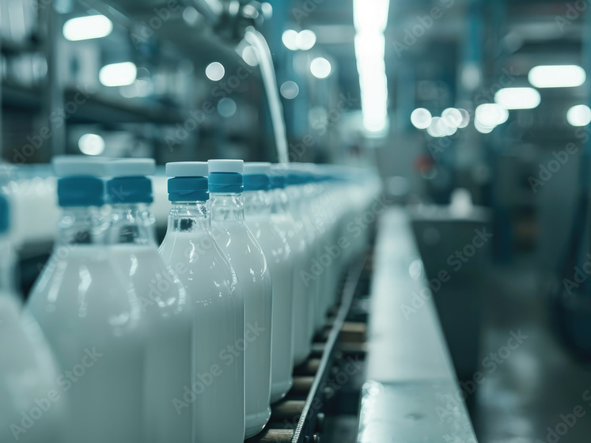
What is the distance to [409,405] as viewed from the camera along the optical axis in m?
1.11

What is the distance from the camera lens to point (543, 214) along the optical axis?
6.38 m

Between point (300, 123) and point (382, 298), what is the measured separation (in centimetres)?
222

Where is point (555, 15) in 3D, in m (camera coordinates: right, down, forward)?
(3.21, -2.55, 7.92)

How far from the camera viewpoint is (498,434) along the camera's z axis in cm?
317

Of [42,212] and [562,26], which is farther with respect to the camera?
[562,26]

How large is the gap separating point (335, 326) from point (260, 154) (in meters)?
1.24

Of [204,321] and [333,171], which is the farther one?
[333,171]

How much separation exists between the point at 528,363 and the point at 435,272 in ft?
2.90

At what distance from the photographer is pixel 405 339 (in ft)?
5.00

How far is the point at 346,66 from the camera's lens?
8.49m

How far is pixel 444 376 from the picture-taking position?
1.26m

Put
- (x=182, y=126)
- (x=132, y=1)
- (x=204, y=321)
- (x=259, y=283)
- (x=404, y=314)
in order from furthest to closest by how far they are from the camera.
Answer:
(x=182, y=126) > (x=404, y=314) > (x=132, y=1) > (x=259, y=283) > (x=204, y=321)

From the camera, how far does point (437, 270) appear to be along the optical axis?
473 centimetres

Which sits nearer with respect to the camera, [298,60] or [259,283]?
[259,283]

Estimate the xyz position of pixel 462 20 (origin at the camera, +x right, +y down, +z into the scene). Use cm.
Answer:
(252, -305, 961)

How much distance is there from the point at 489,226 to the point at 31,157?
583 cm

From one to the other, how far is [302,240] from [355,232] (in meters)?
1.34

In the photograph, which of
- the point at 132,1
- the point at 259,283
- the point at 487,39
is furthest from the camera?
the point at 487,39

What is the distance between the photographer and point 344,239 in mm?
1856

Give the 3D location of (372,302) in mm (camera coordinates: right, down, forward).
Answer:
(230, 245, 1893)

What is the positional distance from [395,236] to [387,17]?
54.2 inches

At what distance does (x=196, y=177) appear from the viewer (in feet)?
1.93
